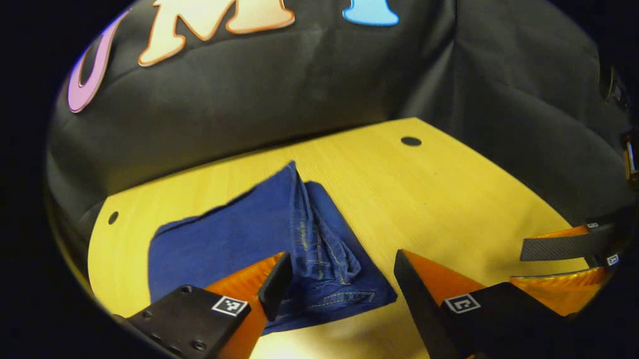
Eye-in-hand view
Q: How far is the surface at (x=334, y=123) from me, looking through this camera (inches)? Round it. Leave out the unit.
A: 18
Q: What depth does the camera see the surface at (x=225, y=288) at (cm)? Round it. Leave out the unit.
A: 9
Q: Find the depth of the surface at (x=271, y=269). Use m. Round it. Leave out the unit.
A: 0.12
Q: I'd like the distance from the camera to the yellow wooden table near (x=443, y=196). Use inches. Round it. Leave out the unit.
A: 11
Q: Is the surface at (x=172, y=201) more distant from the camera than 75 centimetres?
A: no
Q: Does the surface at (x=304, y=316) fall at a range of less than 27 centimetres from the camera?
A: yes
